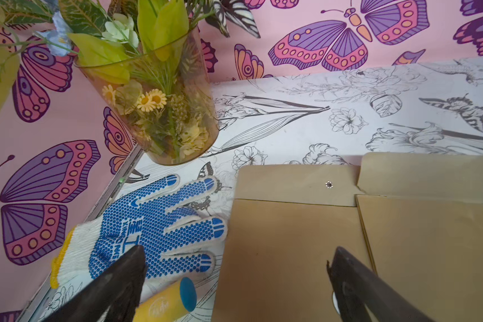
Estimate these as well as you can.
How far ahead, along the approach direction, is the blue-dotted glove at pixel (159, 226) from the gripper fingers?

roughly 11.0 centimeters

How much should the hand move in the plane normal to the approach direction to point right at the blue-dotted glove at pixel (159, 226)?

10.1 centimeters left and 10.1 centimeters down

